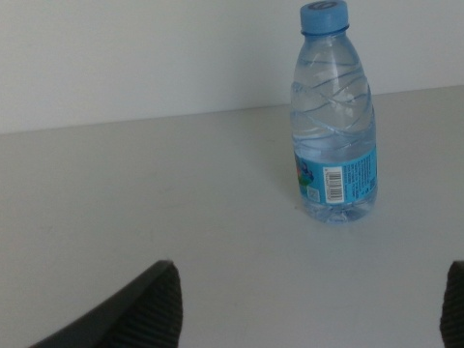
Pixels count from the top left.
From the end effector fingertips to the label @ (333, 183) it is 20.5 centimeters.
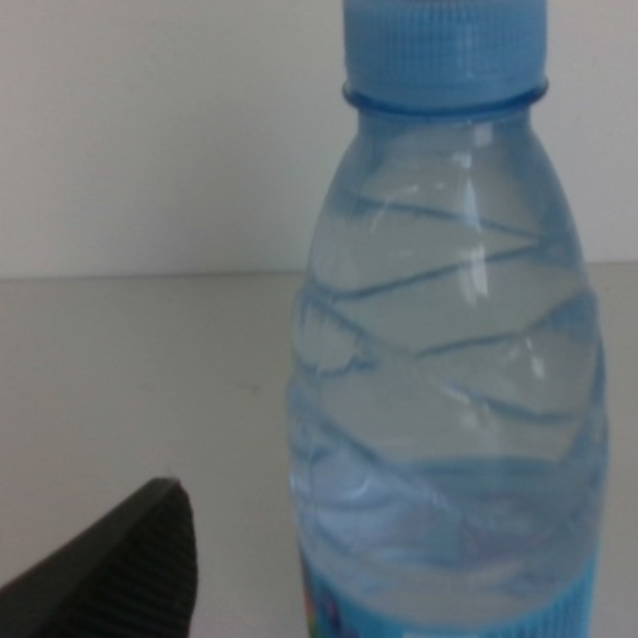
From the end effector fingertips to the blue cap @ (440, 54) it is 26.0 centimeters.
